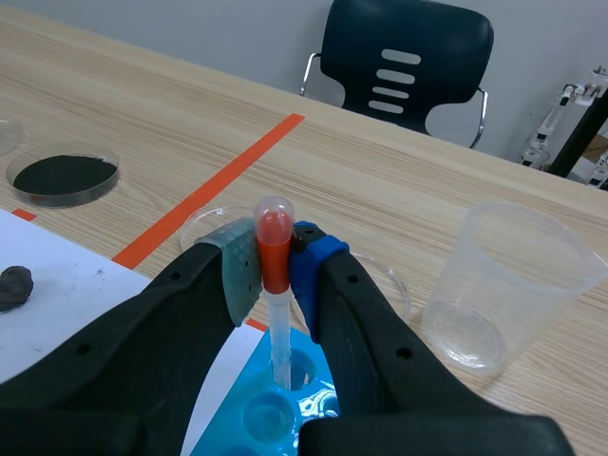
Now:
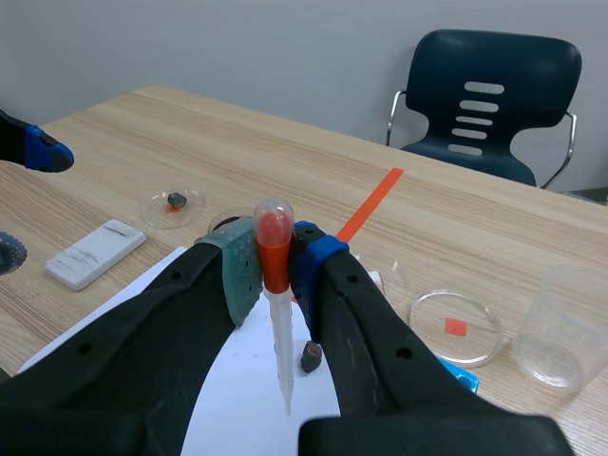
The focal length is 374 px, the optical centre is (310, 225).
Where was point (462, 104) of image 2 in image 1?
[378, 74]
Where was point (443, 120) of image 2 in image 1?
[359, 90]
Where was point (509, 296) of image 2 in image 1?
[421, 258]
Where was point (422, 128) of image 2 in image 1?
[338, 98]
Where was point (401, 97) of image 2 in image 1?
[315, 60]
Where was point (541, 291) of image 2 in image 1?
[462, 238]
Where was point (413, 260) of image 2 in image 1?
[305, 215]
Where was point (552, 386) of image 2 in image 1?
[470, 367]
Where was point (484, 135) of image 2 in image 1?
[401, 109]
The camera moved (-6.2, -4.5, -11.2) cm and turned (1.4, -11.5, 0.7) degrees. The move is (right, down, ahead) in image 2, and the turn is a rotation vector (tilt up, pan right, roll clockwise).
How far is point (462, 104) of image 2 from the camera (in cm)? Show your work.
In image 1: (378, 74)
Lens distortion: small
Corrected for the turn = (378, 74) rotated by (-1.4, 11.5, -0.7) degrees = (457, 75)
Disparity in y = 75 - 104 = -29 px
Pixels from centre = 75 - 225 = -150 px
Depth = (focal length * move down - pixels from centre * move ahead) / disparity = (374 * (-4.5) - (-150) * (-11.2)) / (-29) = (-1683 - 1680) / (-29) = -3363 / (-29) = 116.0 cm
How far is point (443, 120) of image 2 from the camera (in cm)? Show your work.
In image 1: (359, 90)
Lens distortion: small
Corrected for the turn = (359, 90) rotated by (-1.4, 11.5, -0.7) degrees = (436, 93)
Disparity in y = 93 - 120 = -27 px
Pixels from centre = 93 - 225 = -132 px
Depth = (focal length * move down - pixels from centre * move ahead) / disparity = (374 * (-4.5) - (-132) * (-11.2)) / (-27) = (-1683 - 1478.4) / (-27) = -3161.4 / (-27) = 117.1 cm
